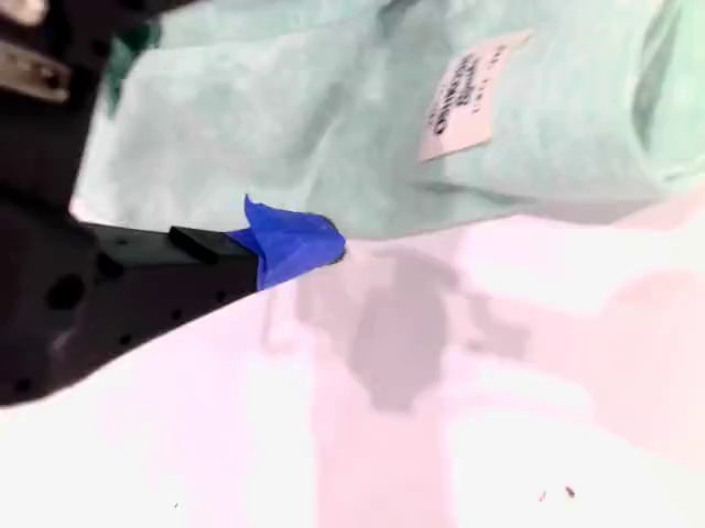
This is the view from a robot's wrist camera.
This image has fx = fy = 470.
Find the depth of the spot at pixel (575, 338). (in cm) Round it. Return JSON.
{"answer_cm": 10}

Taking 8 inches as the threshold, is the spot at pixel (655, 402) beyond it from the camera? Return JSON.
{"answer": false}

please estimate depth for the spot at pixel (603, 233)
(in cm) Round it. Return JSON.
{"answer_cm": 10}

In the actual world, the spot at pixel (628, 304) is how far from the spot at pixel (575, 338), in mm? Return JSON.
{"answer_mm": 14}

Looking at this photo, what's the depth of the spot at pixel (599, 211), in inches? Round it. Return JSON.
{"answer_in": 4}

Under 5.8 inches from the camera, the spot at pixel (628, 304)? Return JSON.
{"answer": true}

